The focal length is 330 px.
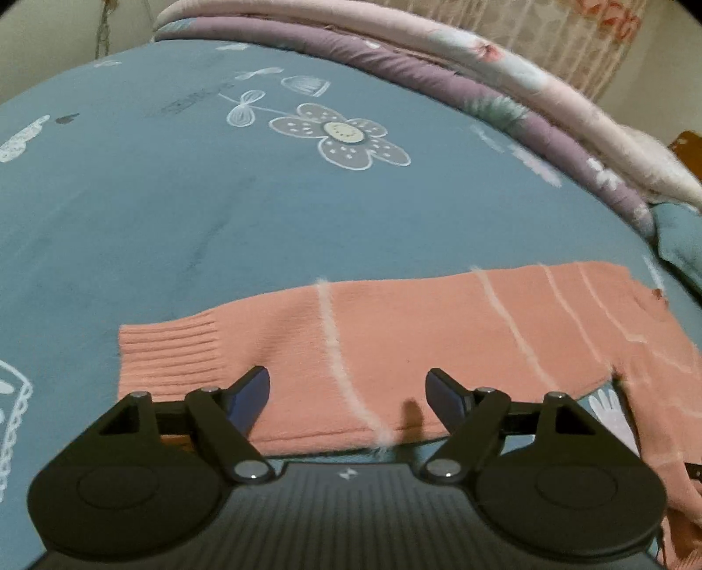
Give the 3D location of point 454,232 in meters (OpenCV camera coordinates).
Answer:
(0.099, -0.057, 0.288)

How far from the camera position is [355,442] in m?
0.143

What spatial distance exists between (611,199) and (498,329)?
2.741 ft

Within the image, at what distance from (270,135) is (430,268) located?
219 millimetres

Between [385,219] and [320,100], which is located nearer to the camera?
[385,219]

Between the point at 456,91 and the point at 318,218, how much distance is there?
26.22 inches

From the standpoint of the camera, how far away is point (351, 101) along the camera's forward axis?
461 millimetres

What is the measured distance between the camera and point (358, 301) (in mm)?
197

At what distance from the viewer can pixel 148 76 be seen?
1.239 feet

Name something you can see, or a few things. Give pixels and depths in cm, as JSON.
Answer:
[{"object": "bed", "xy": [175, 219], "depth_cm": 20.3}]

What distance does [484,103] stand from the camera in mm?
652

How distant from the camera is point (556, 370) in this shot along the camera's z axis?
211mm

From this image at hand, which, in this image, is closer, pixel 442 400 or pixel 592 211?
pixel 442 400

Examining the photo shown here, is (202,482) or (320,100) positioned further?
(320,100)

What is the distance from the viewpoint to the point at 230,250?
0.654ft

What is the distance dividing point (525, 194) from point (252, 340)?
0.461m

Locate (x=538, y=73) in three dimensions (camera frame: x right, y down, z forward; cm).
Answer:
(48.0, -55.5, 57.3)

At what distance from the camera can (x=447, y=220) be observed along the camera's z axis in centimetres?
29.8
